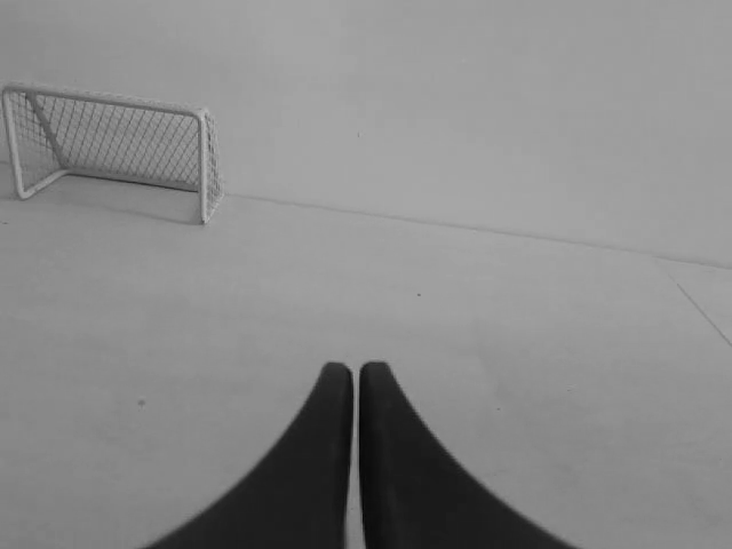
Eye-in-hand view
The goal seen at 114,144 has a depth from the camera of 65.6 cm.
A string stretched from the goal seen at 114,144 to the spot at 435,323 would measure 42.5 cm.
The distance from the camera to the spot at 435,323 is 50.8 cm.
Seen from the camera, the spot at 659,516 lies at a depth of 35.5 cm.
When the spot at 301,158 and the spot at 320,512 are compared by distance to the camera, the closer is the spot at 320,512.
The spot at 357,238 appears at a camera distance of 63.4 cm.
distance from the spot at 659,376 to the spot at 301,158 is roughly 42.9 cm
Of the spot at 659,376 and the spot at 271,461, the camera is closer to the spot at 271,461.
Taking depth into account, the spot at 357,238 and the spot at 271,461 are 55.7 cm apart.
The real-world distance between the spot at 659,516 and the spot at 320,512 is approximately 37.1 cm.
